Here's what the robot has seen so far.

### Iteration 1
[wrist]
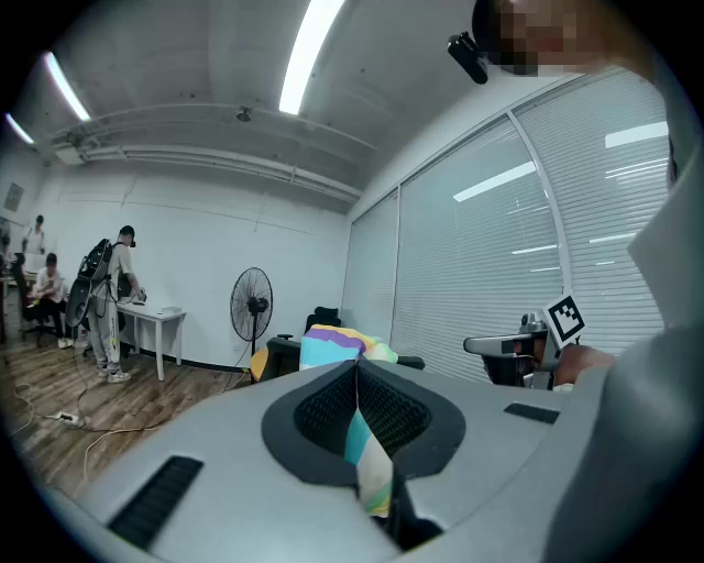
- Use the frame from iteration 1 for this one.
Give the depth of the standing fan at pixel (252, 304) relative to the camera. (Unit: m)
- around 1.57 meters

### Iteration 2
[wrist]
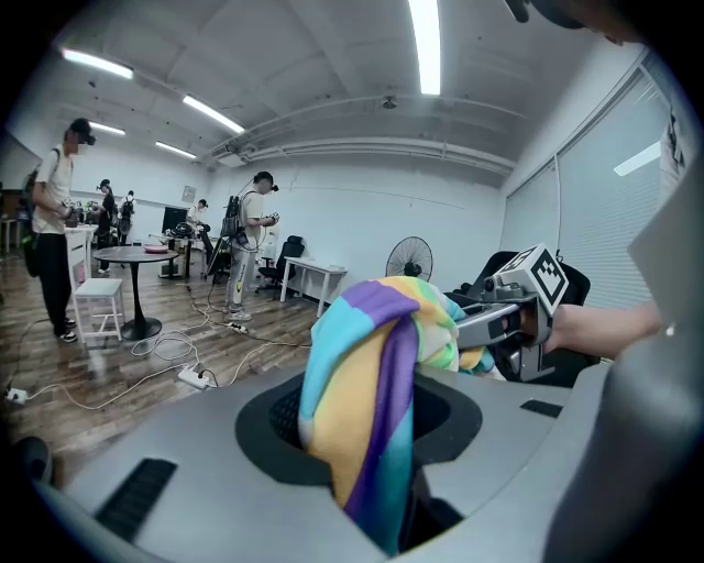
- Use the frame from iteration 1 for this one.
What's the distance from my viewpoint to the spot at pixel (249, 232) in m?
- around 2.03 meters
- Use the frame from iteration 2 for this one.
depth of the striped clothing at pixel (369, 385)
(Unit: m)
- around 0.07 meters
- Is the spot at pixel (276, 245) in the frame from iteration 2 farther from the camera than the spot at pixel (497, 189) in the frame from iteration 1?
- yes
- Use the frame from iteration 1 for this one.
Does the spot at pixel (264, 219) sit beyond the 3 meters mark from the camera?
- no
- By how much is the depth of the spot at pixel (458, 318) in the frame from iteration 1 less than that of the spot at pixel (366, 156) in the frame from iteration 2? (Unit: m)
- 1.71 meters
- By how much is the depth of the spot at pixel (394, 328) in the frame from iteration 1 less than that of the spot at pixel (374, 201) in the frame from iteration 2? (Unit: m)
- 1.27 meters
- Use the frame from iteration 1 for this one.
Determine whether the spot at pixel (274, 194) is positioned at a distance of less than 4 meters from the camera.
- yes
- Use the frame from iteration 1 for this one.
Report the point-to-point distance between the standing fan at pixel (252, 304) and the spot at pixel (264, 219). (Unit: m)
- around 1.27 meters
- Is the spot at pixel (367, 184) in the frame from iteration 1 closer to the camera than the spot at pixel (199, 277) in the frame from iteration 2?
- yes
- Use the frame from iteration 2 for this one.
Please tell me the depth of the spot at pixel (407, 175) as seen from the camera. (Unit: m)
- around 2.33 meters
